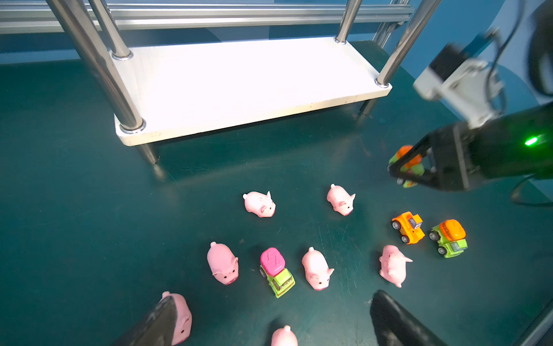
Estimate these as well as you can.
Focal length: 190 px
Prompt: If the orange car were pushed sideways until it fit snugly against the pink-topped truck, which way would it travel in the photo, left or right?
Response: Left.

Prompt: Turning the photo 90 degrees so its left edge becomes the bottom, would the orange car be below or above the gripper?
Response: Above.

